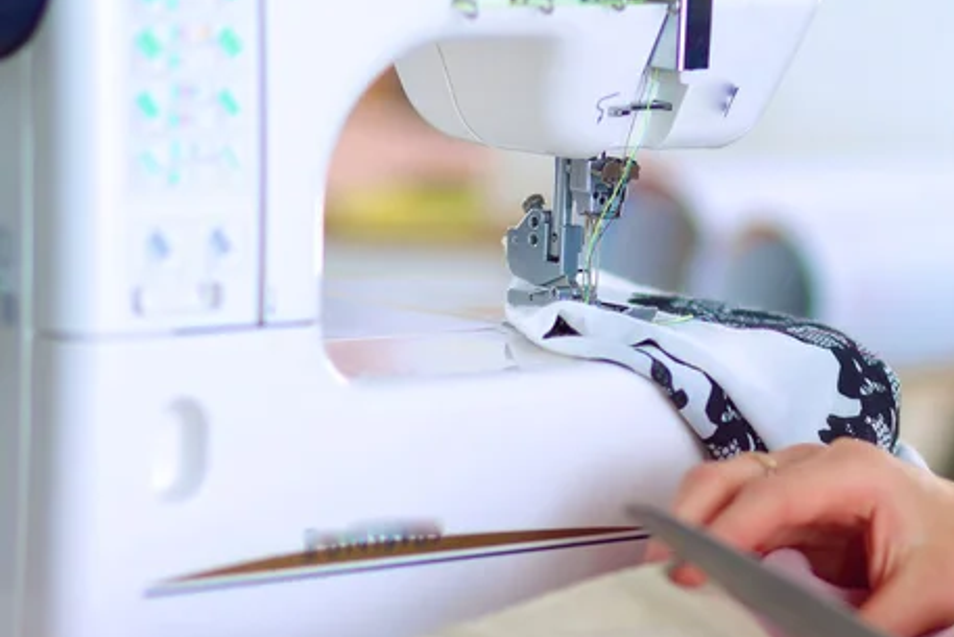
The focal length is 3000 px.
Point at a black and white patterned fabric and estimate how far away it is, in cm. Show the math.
Position in the image: (733, 370)
Opposite edges: (512, 308), (896, 416)
Apparent size = √((896 - 512)² + (416 - 308)²) = 399 px
True size ≈ 13.4 cm
Distance from the camera = focal length × true size / apparent size = 3000 × 13.4 / 399 = 100.8 cm
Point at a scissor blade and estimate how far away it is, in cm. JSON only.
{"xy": [796, 610], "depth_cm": 81.3}
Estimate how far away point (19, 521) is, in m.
0.893
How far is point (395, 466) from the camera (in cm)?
94.3
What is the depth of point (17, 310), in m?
0.891
